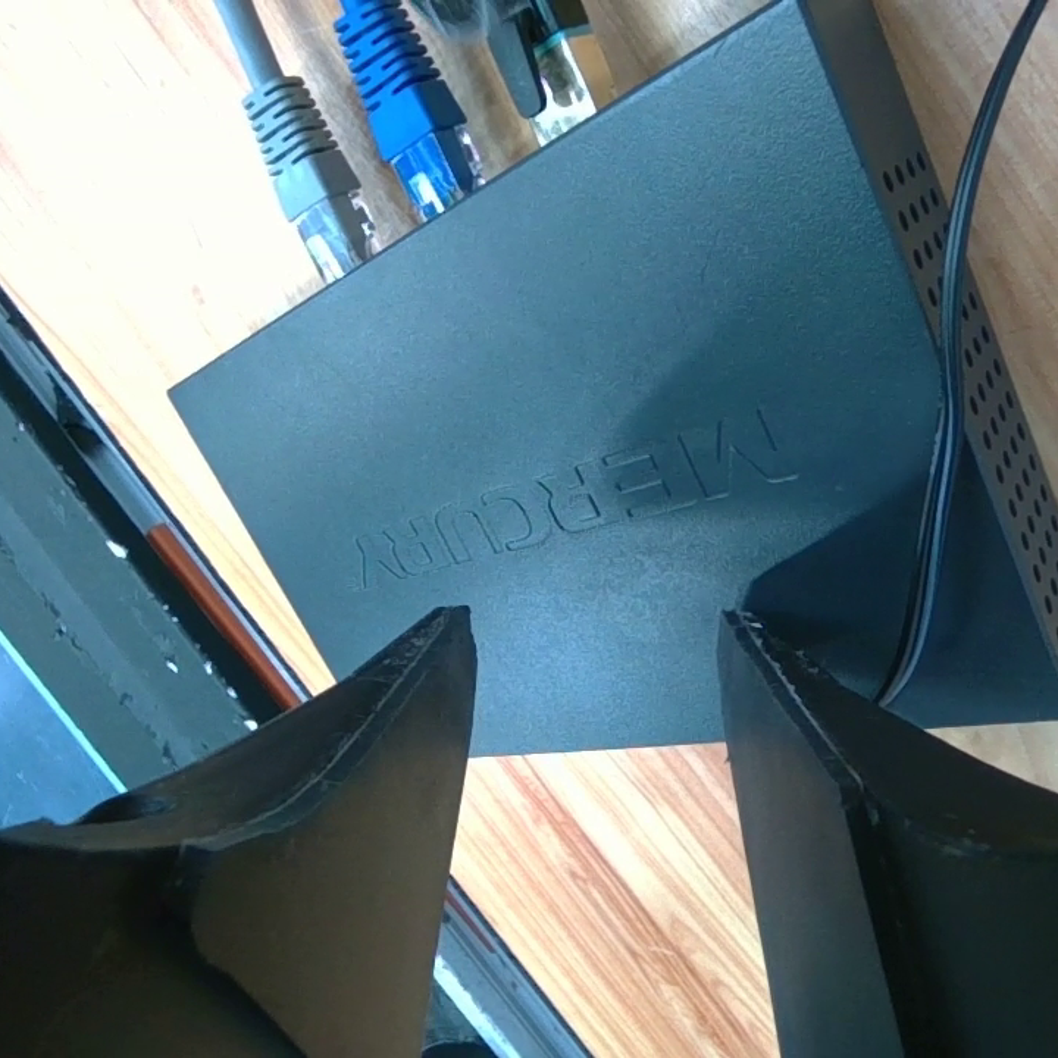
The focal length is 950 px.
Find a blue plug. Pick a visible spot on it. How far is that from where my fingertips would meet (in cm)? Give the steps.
Where the fingertips would meet: pixel (604, 635), depth ≈ 14.9 cm
Blue plug: pixel (415, 112), depth ≈ 14.9 cm
Forward = object depth − fingertip depth = 14.9 − 14.9 = 0.0 cm
Right of the fingertips ≈ -3.0 cm
Down from the fingertips ≈ -8.2 cm
Distance = √(forward² + right² + down²) = √(0.0² + (-3.0)² + (-8.2)²) = 8.7 cm
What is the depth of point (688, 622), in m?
0.156
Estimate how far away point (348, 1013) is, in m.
0.082
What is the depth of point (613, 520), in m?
0.155
